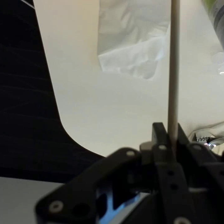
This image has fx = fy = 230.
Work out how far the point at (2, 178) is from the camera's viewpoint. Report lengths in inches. 95.9 inches
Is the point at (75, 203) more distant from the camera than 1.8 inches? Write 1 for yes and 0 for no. 1
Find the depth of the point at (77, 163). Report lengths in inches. 87.9 inches
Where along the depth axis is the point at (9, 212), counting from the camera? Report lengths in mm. 2200 millimetres
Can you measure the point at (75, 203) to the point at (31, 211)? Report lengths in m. 2.443 metres
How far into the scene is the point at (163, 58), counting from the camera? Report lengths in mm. 382 millimetres
